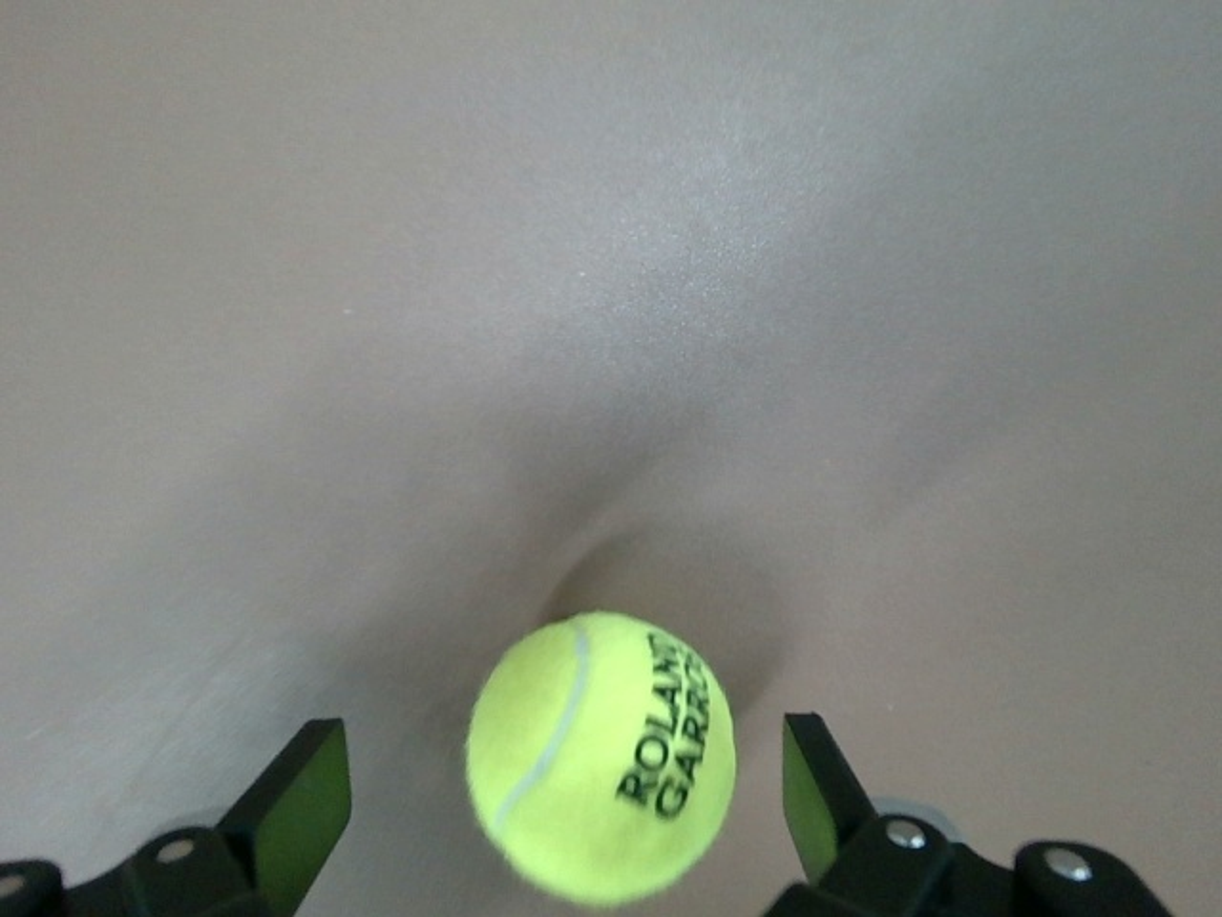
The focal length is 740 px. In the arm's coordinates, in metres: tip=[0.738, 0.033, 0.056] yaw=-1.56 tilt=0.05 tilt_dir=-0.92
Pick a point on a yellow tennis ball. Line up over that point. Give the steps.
Yellow tennis ball: at (600, 740)
Where the gripper would land: (567, 715)
Gap right in the image ~ 0.008 m
Gap up in the image ~ -0.005 m
Image right, in the arm's axes = (cos(yaw), sin(yaw)) = (cos(-1.56), sin(-1.56)) = (0.011, -1.000)
Image up, in the arm's axes = (-sin(yaw), cos(yaw)) = (1.000, 0.011)
Move = gap right * image right + gap up * image up = 0.008 * (0.011, -1.000) + (-0.005) * (1.000, 0.011) = (-0.005, -0.008) m
Goal = tip + move = (0.738, 0.033) + (-0.005, -0.008) = (0.733, 0.025) m
Length of the move = sqrt((-0.005)**2 + (-0.008)**2) = 0.009 m
Lined up to begin with (within 0.02 m)? 0.009 < 0.02, so yes
